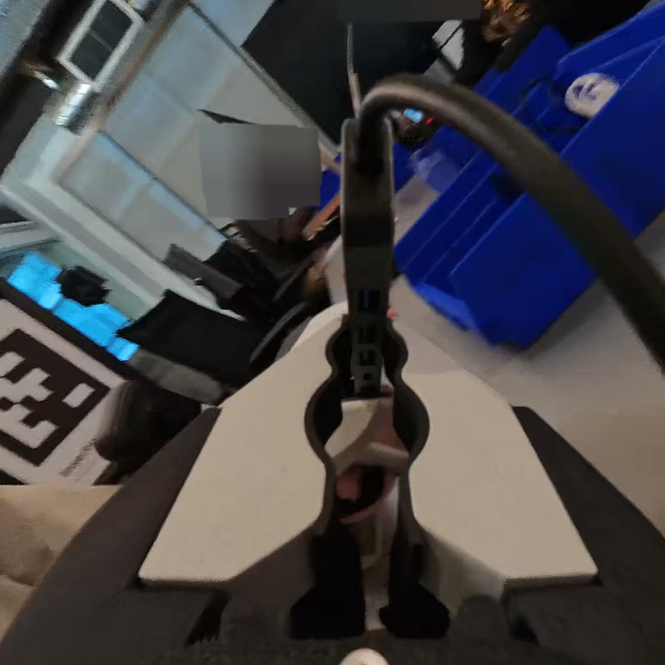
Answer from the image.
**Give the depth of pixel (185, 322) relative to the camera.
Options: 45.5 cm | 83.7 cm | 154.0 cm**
154.0 cm

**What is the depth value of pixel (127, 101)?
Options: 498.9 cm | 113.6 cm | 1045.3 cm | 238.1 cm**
498.9 cm

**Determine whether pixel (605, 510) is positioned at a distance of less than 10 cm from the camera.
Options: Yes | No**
Yes

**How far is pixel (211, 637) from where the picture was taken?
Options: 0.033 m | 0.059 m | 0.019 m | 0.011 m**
0.059 m

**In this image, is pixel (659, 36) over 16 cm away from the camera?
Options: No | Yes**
Yes

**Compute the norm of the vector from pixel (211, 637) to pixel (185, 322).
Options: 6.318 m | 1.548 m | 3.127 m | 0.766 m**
1.548 m

